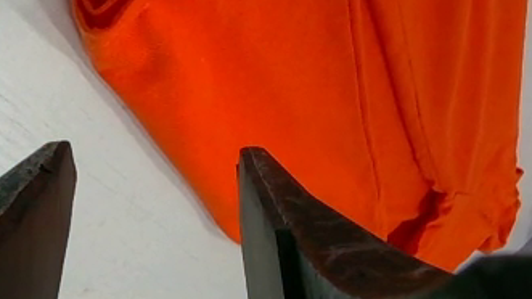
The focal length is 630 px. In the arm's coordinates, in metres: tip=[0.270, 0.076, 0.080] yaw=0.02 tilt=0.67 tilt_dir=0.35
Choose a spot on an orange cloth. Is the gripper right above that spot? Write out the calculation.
Orange cloth: pixel (314, 2)
Spot straight below the gripper: (29, 35)
Gap right in the image: about 0.116 m
Gap up in the image: about -0.026 m (measured in the arm's xy plane; from this camera angle, the point appears above the landing spot)
Image right, in the arm's axes = (cos(yaw), sin(yaw)) = (cos(0.02), sin(0.02)) = (1.000, 0.020)
Image up, in the arm's axes = (-sin(yaw), cos(yaw)) = (-0.020, 1.000)
Move = gap right * image right + gap up * image up = 0.116 * (1.000, 0.020) + (-0.026) * (-0.020, 1.000) = (0.117, -0.024) m
Target = tip + move = (0.270, 0.076) + (0.117, -0.024) = (0.387, 0.052) m
Length of the move = sqrt(0.117^2 + (-0.024)^2) = 0.119 m
Lined up (within 0.02 m)? 0.119 >= 0.02, so no
